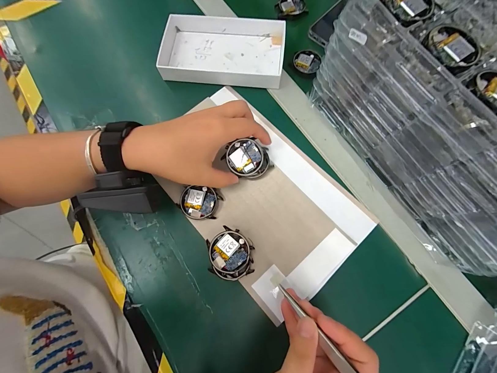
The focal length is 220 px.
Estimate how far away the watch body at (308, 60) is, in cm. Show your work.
Edge pixels: (292, 62), (320, 62)
True span ~ 4.4 cm
Span in the image = 320 - 292 = 28 px
Depth = focal length * true span / span in the image = 220 * 4.4 / 28 = 34.6 cm
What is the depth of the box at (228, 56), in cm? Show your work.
Edge pixels: (160, 45), (283, 55)
True span ~ 18.4 cm
Span in the image = sqrt((283 - 160)**2 + (55 - 45)**2) = 123 px
Depth = focal length * true span / span in the image = 220 * 18.4 / 123 = 32.9 cm
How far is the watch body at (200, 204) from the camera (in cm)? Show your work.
Edge pixels: (179, 200), (223, 200)
True span ~ 5.5 cm
Span in the image = 223 - 179 = 44 px
Depth = focal length * true span / span in the image = 220 * 5.5 / 44 = 27.5 cm
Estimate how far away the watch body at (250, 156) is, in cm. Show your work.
Edge pixels: (231, 142), (263, 175)
True span ~ 5.8 cm
Span in the image = sqrt((263 - 231)**2 + (175 - 142)**2) = 46 px
Depth = focal length * true span / span in the image = 220 * 5.8 / 46 = 27.7 cm
